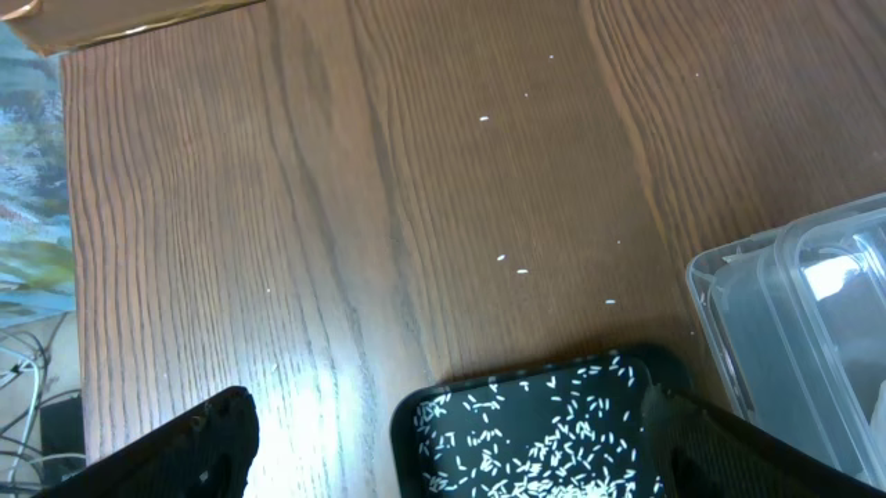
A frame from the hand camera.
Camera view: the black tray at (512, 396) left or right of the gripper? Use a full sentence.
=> To grasp the black tray, the jaws have to slide right.
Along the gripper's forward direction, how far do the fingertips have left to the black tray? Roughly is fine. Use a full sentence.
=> Moving straight along its axis, the tool tip reaches the level of the black tray after 17 cm.
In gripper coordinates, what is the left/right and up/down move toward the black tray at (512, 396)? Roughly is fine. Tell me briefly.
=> Go 5 cm to the right and 16 cm down.
